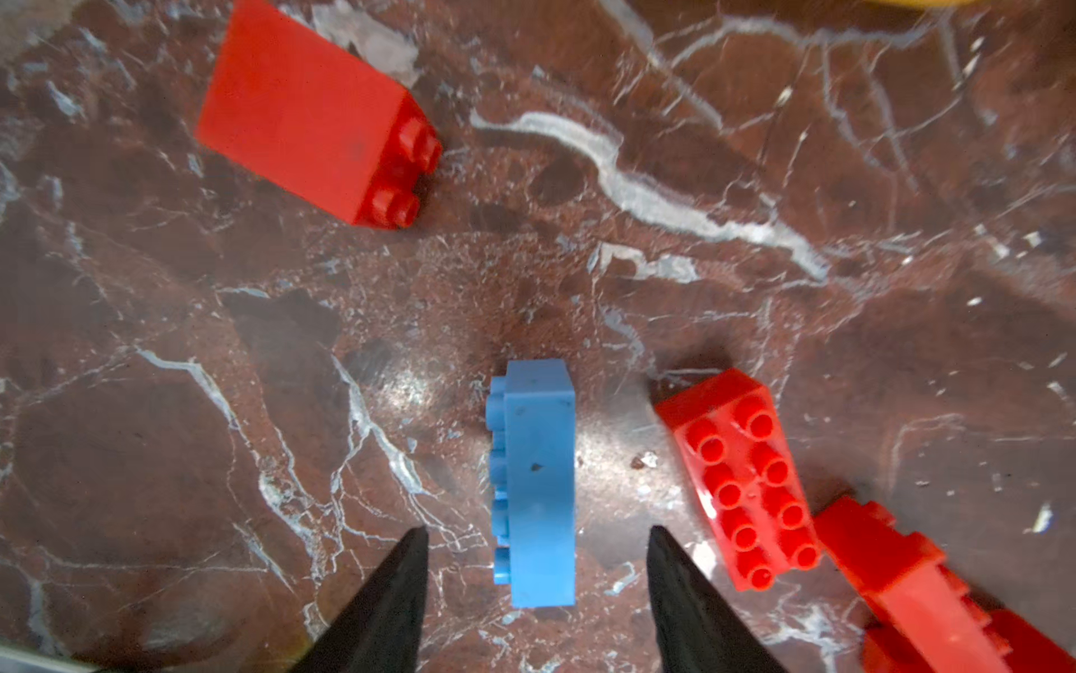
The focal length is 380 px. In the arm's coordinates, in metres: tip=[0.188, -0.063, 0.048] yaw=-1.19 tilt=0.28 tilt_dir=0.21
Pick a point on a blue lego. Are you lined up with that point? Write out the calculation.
Blue lego: pixel (532, 396)
Where the gripper would land: (530, 521)
Gap right in the image ≈ 0.001 m
Gap up in the image ≈ 0.034 m
Image right, in the arm's axes = (cos(yaw), sin(yaw)) = (cos(-1.19), sin(-1.19)) = (0.372, -0.928)
Image up, in the arm's axes = (-sin(yaw), cos(yaw)) = (0.928, 0.372)
Move = gap right × image right + gap up × image up = 0.001 × (0.372, -0.928) + 0.034 × (0.928, 0.372) = (0.032, 0.012) m
Goal = tip + move = (0.188, -0.063) + (0.032, 0.012) = (0.220, -0.051) m
Length of the move = √(0.032² + 0.012²) = 0.034 m
Lined up (within 0.02 m)? 0.034 ≥ 0.02, so no
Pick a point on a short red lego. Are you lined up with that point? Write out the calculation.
Short red lego: pixel (719, 416)
Where the gripper would land: (530, 521)
Gap right in the image ≈ 0.060 m
Gap up in the image ≈ 0.022 m
Image right, in the arm's axes = (cos(yaw), sin(yaw)) = (cos(-1.19), sin(-1.19)) = (0.372, -0.928)
Image up, in the arm's axes = (-sin(yaw), cos(yaw)) = (0.928, 0.372)
Move = gap right × image right + gap up × image up = 0.060 × (0.372, -0.928) + 0.022 × (0.928, 0.372) = (0.043, -0.047) m
Goal = tip + move = (0.188, -0.063) + (0.043, -0.047) = (0.231, -0.110) m
Length of the move = √(0.043² + (-0.047)²) = 0.064 m
Lined up (within 0.02 m)? 0.064 ≥ 0.02, so no
